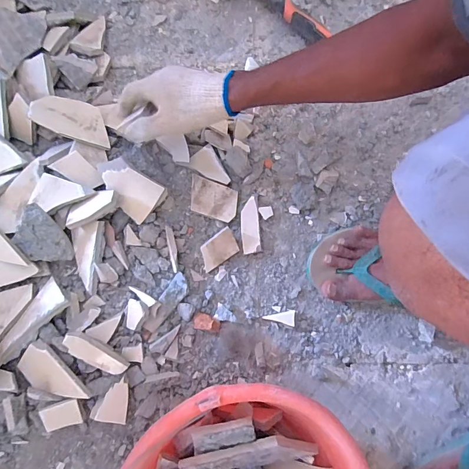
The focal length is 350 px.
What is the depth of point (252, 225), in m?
0.543
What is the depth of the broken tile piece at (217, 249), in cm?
53.7
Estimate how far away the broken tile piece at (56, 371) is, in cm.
48.4
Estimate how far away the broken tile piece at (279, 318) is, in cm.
52.0
